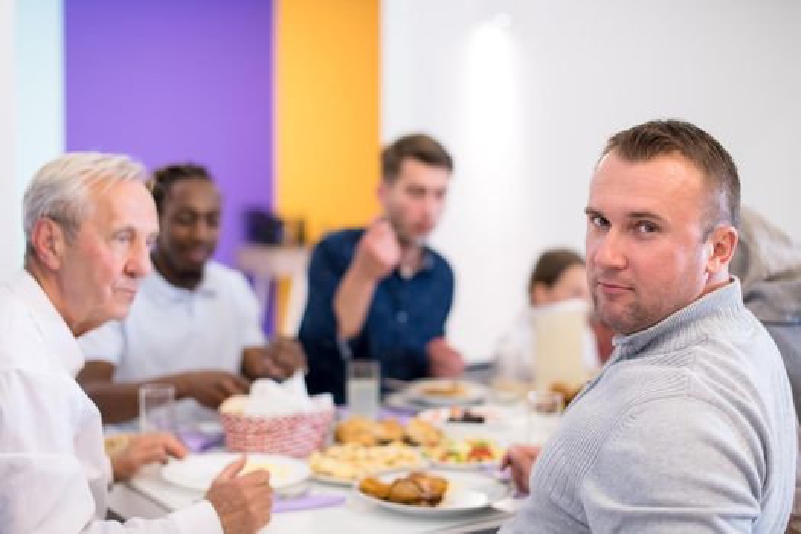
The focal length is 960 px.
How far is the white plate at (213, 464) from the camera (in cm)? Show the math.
Edge pixels: (160, 473), (310, 469)
True size ≈ 30.2 cm
Size in pixels = √((310 - 160)² + (473 - 469)²) = 150 px
Depth = focal length · true size / size in pixels = 960 · 30.2 / 150 = 193.3 cm
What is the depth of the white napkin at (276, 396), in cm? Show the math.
Edge pixels: (219, 411), (332, 396)
True size ≈ 25.3 cm
Size in pixels = √((332 - 219)² + (411 - 396)²) = 114 px
Depth = focal length · true size / size in pixels = 960 · 25.3 / 114 = 213.1 cm
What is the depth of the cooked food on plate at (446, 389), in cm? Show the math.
Edge pixels: (421, 389), (466, 389)
True size ≈ 12.9 cm
Size in pixels = 466 - 421 = 45 px
Depth = focal length · true size / size in pixels = 960 · 12.9 / 45 = 275.2 cm
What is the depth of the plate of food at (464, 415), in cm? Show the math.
Edge pixels: (416, 416), (501, 415)
True size ≈ 21.7 cm
Size in pixels = √((501 - 416)² + (416 - 415)²) = 85 px
Depth = focal length · true size / size in pixels = 960 · 21.7 / 85 = 245.1 cm
